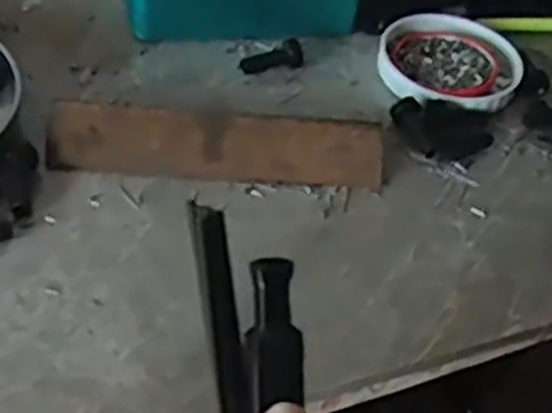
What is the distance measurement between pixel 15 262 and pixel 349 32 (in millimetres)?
279

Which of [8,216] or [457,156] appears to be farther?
[457,156]

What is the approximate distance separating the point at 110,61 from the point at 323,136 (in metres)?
0.151

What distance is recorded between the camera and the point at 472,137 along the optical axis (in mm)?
512

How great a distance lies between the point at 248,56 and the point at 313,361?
0.733 feet

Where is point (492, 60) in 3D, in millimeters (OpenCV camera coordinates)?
(139, -94, 554)

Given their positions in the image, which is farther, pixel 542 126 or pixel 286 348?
pixel 542 126

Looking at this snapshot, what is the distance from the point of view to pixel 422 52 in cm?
56.1

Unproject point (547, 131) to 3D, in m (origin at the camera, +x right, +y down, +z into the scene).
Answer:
(0.163, -0.045, 0.520)

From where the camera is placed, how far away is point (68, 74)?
1.703 feet

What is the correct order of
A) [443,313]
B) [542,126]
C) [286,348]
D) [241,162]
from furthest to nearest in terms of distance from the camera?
[542,126] → [241,162] → [443,313] → [286,348]

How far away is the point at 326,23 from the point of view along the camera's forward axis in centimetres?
57.2

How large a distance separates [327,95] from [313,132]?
0.065 m

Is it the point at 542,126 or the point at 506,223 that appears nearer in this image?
the point at 506,223

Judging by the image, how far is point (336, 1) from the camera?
56.3cm

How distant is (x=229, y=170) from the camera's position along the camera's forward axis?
1.532 ft

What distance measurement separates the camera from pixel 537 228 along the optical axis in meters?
0.470

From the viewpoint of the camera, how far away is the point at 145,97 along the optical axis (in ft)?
1.667

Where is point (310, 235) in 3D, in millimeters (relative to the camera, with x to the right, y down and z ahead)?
(18, 15, 444)

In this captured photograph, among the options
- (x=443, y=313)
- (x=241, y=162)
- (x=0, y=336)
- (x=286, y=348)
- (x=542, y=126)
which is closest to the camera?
(x=286, y=348)

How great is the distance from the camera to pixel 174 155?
46.2 cm

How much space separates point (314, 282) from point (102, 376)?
0.114 m

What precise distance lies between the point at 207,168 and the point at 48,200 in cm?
8.6
